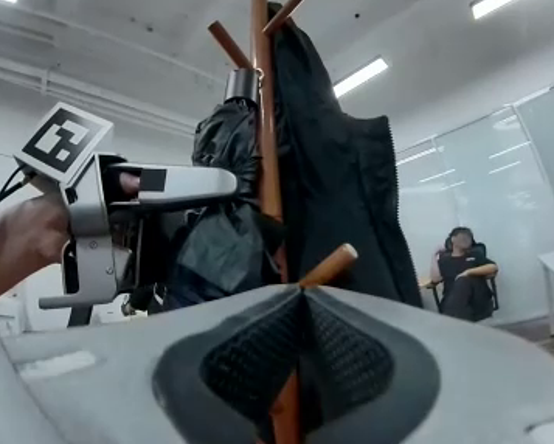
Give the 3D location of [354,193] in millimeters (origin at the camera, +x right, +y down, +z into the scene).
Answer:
(90, -32, 262)

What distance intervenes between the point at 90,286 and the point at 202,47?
3.38 metres

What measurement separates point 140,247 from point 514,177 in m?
3.36

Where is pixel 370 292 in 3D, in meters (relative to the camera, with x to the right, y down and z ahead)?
(0.091, 0.073, 0.227)

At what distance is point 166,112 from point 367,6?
2.69 meters

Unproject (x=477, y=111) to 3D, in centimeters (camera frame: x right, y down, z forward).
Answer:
(257.6, -131.5, 217.6)

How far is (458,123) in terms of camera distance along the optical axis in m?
2.38

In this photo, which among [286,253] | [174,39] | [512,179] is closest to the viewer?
[286,253]

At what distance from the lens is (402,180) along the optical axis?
305.1 cm

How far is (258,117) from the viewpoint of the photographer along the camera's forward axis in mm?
280

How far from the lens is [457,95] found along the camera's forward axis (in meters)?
2.35

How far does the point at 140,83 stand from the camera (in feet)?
7.91

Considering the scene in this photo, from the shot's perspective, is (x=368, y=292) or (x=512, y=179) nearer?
(x=368, y=292)

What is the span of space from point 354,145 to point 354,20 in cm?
312.9

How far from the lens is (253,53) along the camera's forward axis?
302 mm

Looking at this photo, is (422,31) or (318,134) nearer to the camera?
(318,134)

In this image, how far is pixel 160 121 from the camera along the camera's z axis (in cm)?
238.0

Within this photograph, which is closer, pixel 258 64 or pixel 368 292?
pixel 368 292

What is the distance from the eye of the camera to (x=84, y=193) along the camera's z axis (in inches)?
6.02

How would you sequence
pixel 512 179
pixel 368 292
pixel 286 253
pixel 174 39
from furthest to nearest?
pixel 174 39
pixel 512 179
pixel 286 253
pixel 368 292

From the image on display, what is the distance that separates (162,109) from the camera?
228.3 centimetres

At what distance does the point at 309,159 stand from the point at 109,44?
3.18 meters

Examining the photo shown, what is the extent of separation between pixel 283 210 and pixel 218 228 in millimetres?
105
